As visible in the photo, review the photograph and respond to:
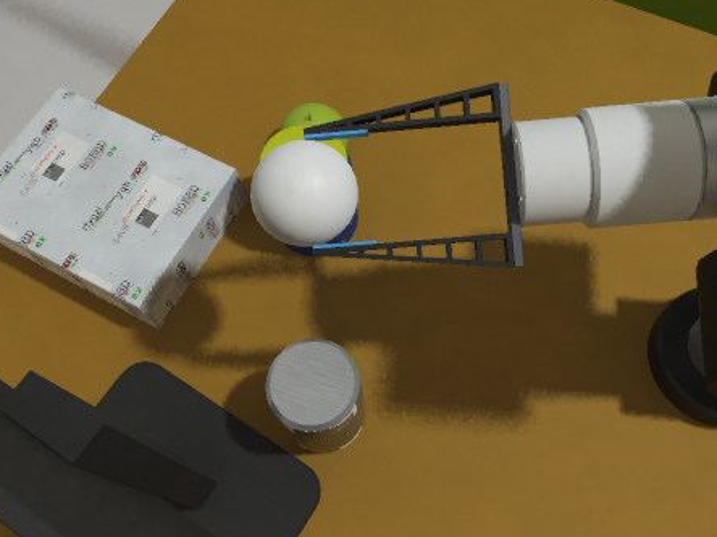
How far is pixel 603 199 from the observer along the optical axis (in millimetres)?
416

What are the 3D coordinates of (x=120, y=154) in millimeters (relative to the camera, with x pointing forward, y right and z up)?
(730, -234, 113)

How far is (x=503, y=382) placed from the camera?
0.684 meters

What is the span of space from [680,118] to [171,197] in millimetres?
467

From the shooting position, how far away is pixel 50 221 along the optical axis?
0.705 metres

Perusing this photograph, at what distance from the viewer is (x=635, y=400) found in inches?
26.41

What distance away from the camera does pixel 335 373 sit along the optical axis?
0.584 m

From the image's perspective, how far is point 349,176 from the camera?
0.446 metres

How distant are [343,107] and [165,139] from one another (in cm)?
19.8

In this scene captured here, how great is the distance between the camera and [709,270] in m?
0.589

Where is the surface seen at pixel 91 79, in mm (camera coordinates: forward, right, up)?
(1921, -693, 492)

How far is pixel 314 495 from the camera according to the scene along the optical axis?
2.120 ft

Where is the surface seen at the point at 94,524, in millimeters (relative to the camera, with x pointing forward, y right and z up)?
(293, -102, -99)

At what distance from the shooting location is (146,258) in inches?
26.93
